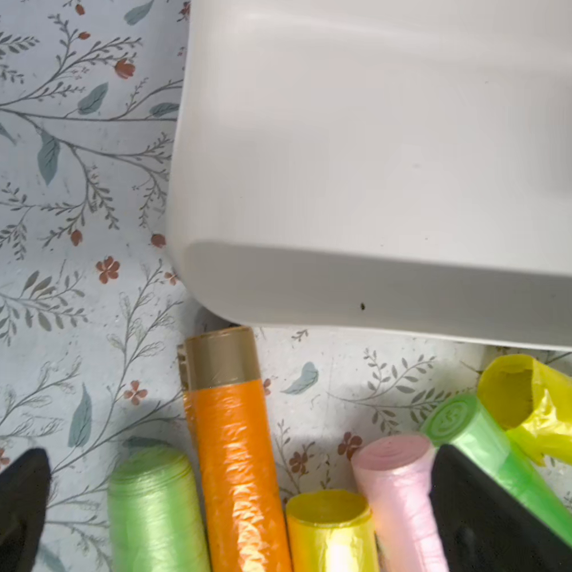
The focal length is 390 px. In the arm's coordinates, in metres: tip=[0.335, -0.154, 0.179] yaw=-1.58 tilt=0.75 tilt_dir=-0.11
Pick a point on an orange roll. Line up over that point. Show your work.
Orange roll: at (236, 441)
Going straight down, the gripper lands at: (215, 410)
Offset right in the picture ≈ 0.011 m
Offset up in the picture ≈ -0.016 m
Picture right, in the arm's axes = (cos(yaw), sin(yaw)) = (cos(-1.58), sin(-1.58)) = (-0.009, -1.000)
Picture up, in the arm's axes = (-sin(yaw), cos(yaw)) = (1.000, -0.009)
Move = offset right * picture right + offset up * picture up = 0.011 * (-0.009, -1.000) + (-0.016) * (1.000, -0.009) = (-0.016, -0.011) m
Goal = tip + move = (0.335, -0.154) + (-0.016, -0.011) = (0.319, -0.165) m
Length of the move = sqrt((-0.016)^2 + (-0.011)^2) = 0.019 m
Already lined up (within 0.02 m)? 0.019 < 0.02, so yes
